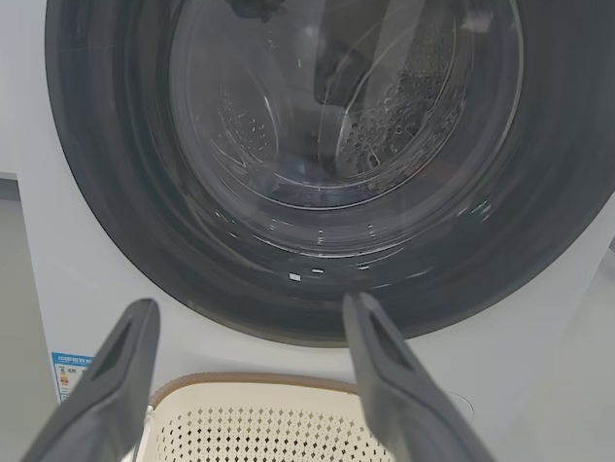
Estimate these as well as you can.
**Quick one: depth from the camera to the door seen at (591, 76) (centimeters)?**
around 39 centimeters

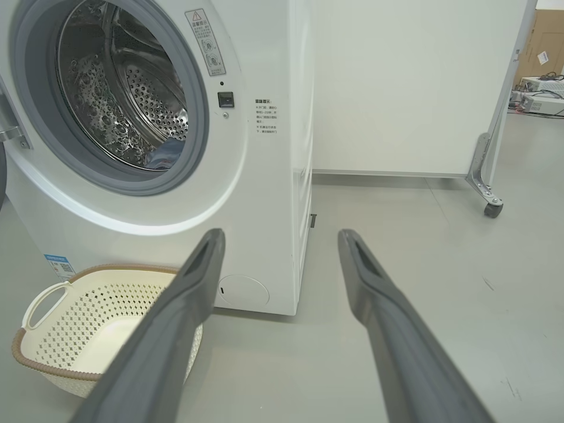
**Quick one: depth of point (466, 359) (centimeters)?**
around 49 centimeters

